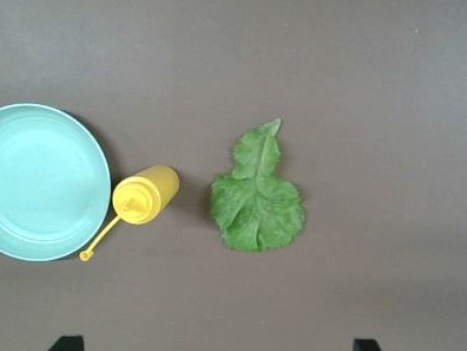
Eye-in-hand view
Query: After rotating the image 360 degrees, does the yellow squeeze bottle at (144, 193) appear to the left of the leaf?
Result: Yes.
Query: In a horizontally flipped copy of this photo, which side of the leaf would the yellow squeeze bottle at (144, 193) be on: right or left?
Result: Right.
